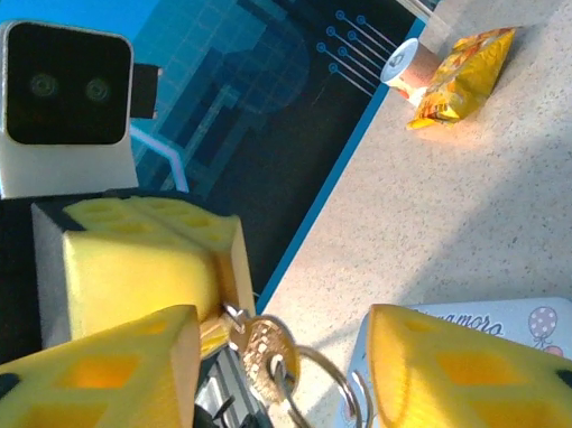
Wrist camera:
Could you estimate how far the key at pixel <269, 342> is from the camera?
1: 8 cm
2: 12 cm
3: 17 cm
Answer: 1: 8 cm
